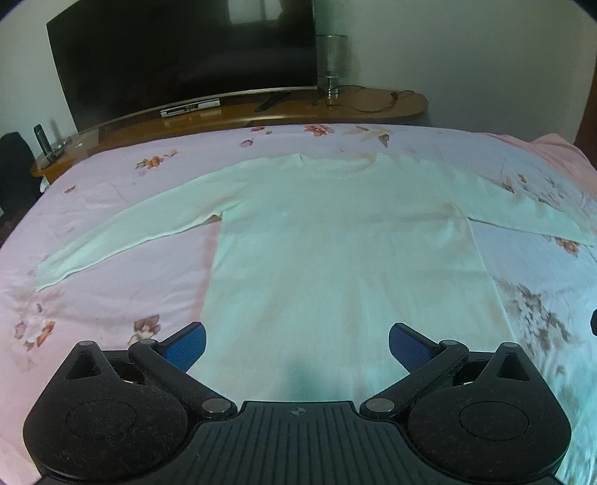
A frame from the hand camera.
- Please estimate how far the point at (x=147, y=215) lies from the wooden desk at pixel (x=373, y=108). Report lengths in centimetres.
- 87.4 cm
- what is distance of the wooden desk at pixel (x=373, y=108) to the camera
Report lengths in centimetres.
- 91.3 cm
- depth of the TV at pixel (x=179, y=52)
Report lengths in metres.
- 0.777 m
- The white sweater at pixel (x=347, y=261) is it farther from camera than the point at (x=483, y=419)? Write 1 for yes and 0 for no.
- 1
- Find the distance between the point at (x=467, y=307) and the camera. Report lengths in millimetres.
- 282 mm
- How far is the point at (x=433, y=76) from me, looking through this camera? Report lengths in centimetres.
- 101.5 cm
